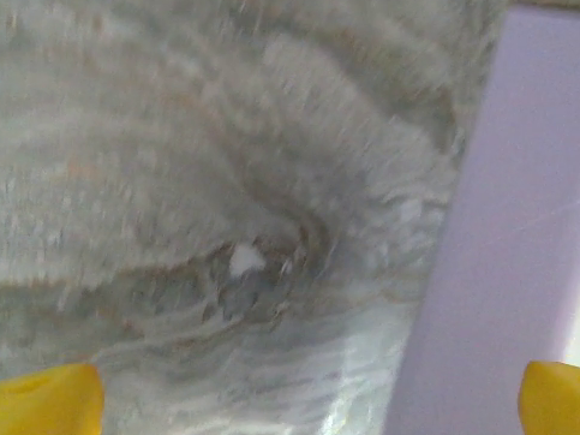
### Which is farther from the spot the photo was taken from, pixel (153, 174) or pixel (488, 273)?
pixel (153, 174)

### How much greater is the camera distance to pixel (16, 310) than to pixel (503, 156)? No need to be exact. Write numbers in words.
seventy-two millimetres

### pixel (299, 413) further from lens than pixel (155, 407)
yes

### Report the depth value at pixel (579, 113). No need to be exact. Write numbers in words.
one hundred twenty-six millimetres

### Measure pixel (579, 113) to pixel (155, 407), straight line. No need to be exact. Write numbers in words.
two hundred twenty-one millimetres

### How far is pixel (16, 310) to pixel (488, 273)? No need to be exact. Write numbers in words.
one hundred eighty-nine millimetres

